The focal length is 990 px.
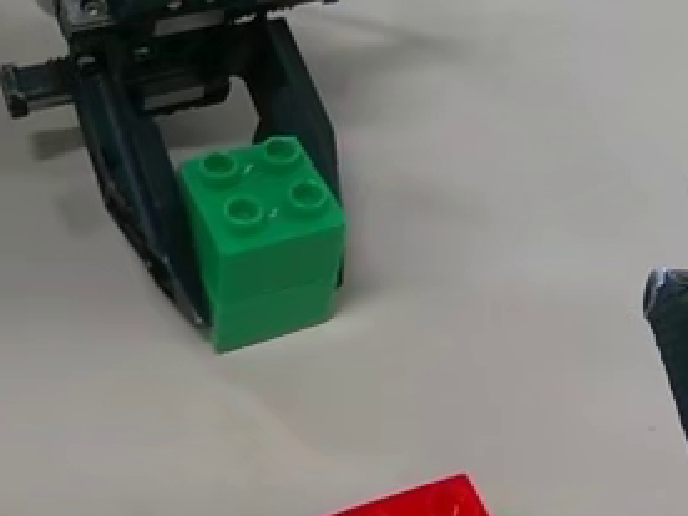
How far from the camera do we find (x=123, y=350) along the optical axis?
226 millimetres

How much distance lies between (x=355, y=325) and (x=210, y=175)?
0.052 m

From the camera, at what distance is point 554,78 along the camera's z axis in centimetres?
30.7

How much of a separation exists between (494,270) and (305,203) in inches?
2.41

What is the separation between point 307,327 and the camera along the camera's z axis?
0.774ft

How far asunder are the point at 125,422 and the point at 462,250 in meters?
0.096

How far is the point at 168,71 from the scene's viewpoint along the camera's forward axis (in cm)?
25.3

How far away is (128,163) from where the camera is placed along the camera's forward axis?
8.95 inches

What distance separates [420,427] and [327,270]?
0.130 feet

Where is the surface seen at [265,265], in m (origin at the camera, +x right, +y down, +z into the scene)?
(-0.017, 0.001, 0.212)

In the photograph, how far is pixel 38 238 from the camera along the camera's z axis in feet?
0.809

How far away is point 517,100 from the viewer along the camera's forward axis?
11.71 inches

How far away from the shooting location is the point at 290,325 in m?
0.232

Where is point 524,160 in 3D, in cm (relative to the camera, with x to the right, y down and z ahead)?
(4.9, -2.7, 28.1)

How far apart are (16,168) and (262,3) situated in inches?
3.19

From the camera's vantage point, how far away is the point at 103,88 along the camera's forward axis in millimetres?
235

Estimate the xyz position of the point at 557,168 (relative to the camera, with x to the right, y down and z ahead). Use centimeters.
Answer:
(5.8, -2.5, 27.9)

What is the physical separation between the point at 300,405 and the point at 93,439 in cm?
4.6
